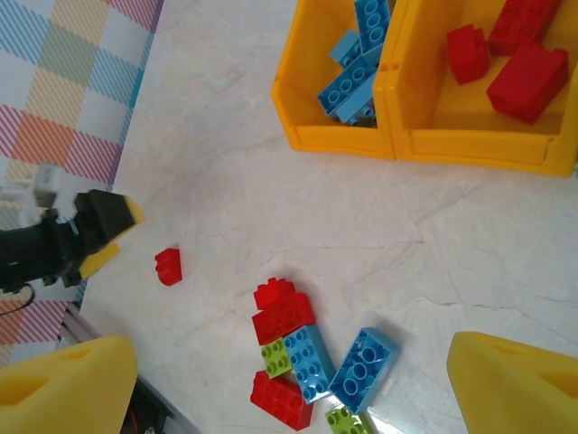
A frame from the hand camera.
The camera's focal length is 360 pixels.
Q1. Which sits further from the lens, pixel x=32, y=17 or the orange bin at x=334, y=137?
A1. Pixel x=32, y=17

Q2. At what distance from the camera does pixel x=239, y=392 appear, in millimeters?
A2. Roughly 400 mm

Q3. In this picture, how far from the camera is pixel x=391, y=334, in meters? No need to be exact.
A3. Roughly 0.30 m

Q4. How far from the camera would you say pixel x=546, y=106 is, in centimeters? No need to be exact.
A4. Roughly 26 cm

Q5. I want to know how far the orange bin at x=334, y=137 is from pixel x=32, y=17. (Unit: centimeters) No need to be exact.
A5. Roughly 64 cm

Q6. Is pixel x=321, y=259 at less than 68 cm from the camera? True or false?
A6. True

